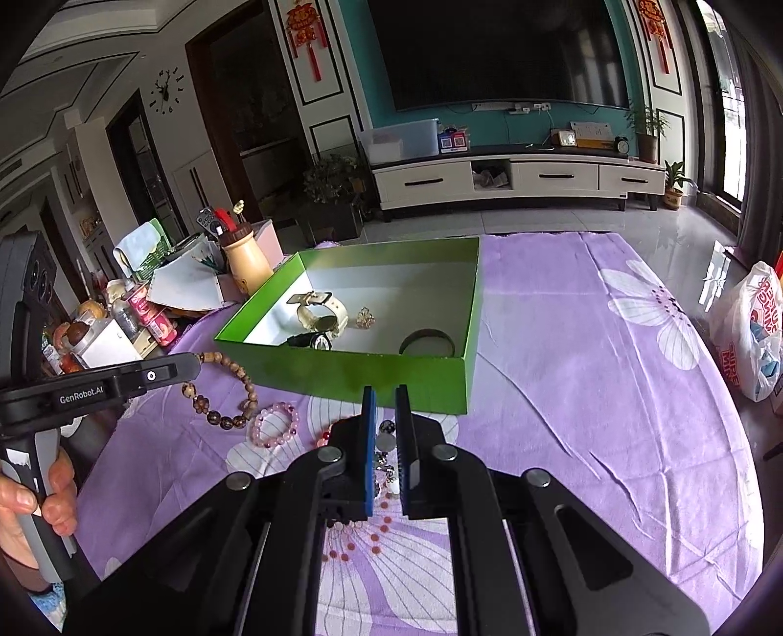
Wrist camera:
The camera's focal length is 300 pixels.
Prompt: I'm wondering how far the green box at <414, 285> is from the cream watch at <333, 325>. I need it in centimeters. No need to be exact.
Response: 13 centimeters

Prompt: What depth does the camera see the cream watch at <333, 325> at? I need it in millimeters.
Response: 367 millimeters

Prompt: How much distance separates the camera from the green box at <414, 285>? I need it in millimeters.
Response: 426 millimeters

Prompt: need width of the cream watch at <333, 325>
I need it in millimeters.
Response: 68 millimeters

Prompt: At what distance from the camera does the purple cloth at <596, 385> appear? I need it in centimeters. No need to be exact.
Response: 23 centimeters

